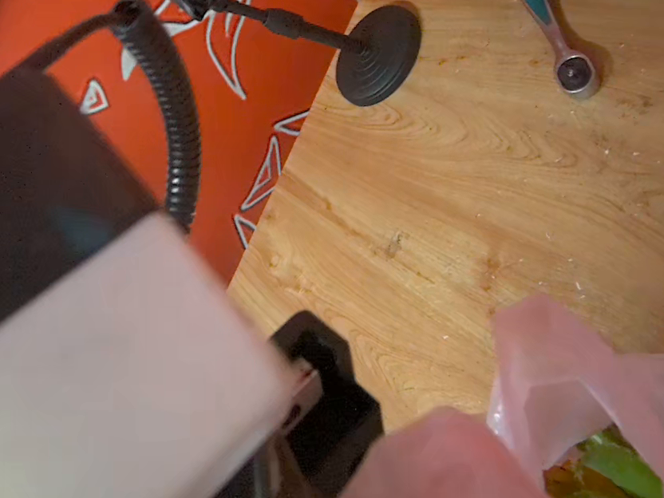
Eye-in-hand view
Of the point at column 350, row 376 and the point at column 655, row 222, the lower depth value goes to the point at column 350, row 376.
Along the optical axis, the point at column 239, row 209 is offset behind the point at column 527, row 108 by 11.0 inches.
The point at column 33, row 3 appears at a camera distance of 19.9 inches.
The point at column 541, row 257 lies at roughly 17.9 inches from the camera.
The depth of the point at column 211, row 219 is 29.4 inches.
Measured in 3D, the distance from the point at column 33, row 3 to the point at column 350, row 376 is 22.5 inches.
